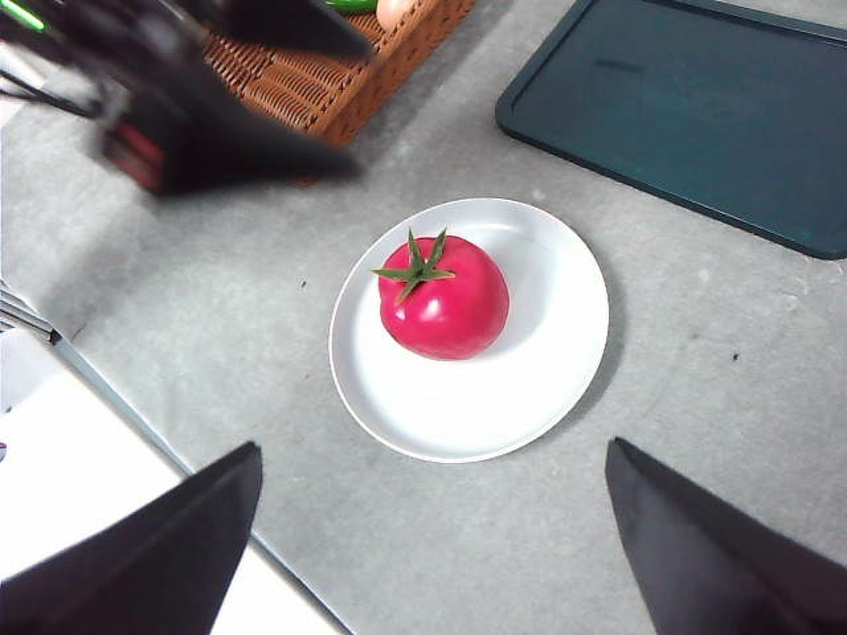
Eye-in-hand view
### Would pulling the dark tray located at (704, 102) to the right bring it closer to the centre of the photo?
no

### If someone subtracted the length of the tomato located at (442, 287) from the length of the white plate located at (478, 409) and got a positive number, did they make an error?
no

